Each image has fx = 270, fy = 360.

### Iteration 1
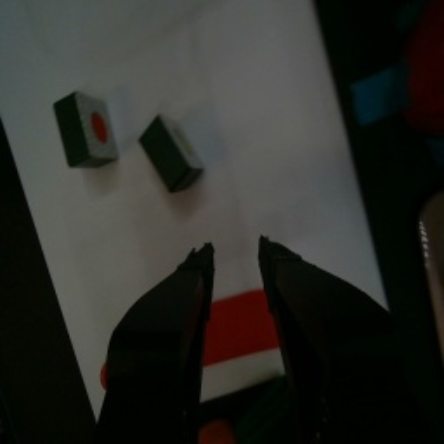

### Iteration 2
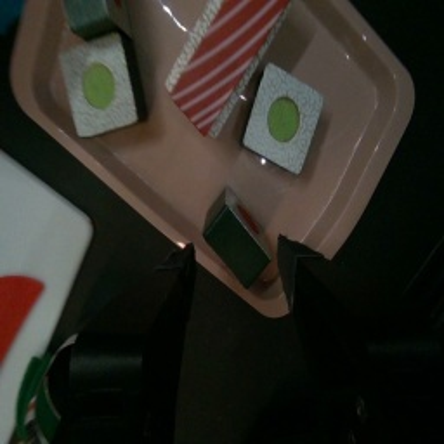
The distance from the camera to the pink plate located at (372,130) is 176 mm.
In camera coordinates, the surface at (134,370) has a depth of 70 mm.
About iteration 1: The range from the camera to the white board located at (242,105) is 212 mm.
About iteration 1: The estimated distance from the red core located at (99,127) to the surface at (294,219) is 163 mm.
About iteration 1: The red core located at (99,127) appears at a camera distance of 216 mm.
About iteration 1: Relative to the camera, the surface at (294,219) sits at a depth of 211 mm.
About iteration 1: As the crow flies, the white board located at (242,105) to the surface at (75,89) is 148 mm.
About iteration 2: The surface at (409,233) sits 194 mm from the camera.
